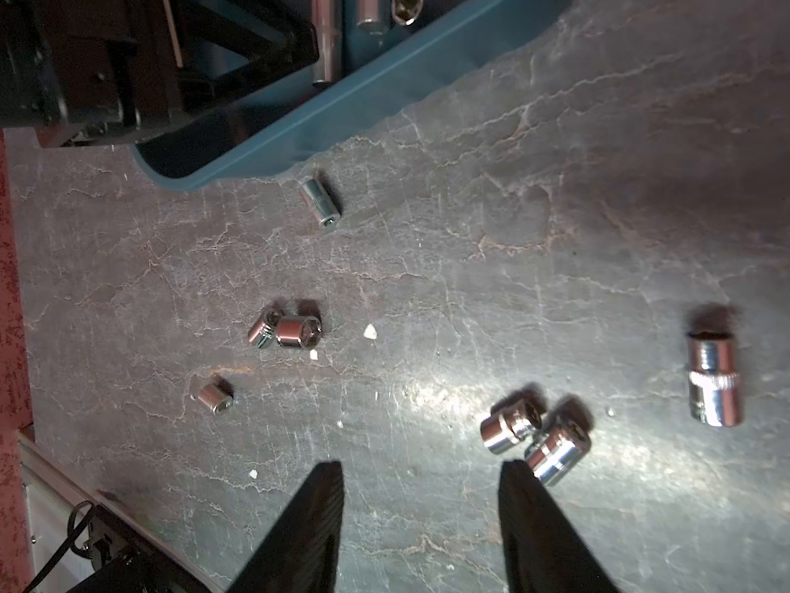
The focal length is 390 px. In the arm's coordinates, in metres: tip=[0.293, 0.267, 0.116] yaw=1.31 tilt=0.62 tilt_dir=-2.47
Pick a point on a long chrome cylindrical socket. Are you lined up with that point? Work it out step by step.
Long chrome cylindrical socket: pixel (714, 377)
Where the gripper would land if it went straight down: (528, 355)
Gap right in the image ≈ 0.068 m
Gap up in the image ≈ 0.008 m (measured in the arm's xy plane; from this camera angle, the point appears below the landing spot)
Image right, in the arm's axes = (cos(yaw), sin(yaw)) = (cos(1.31), sin(1.31)) = (0.258, 0.966)
Image up, in the arm's axes = (-sin(yaw), cos(yaw)) = (-0.966, 0.258)
Move = gap right * image right + gap up * image up = 0.068 * (0.258, 0.966) + 0.008 * (-0.966, 0.258) = (0.010, 0.068) m
Goal = tip + move = (0.293, 0.267) + (0.010, 0.068) = (0.303, 0.335) m
Length of the move = sqrt(0.010^2 + 0.068^2) = 0.069 m
Lined up (within 0.02 m)? 0.069 >= 0.02, so no
